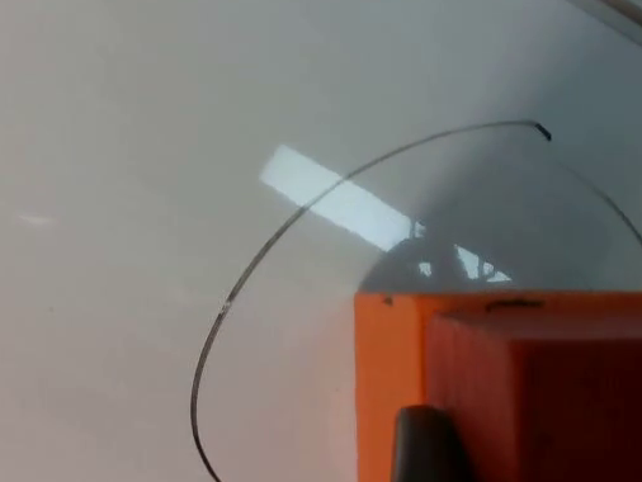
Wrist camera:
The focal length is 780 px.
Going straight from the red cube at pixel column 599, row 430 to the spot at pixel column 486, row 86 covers 11.9 cm.
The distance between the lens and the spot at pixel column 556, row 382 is 9.4 cm.
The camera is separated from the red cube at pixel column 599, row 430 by 9.3 cm.
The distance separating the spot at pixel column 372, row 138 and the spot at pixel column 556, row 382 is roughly 10.6 cm.
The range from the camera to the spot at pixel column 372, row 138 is 19.0 cm.
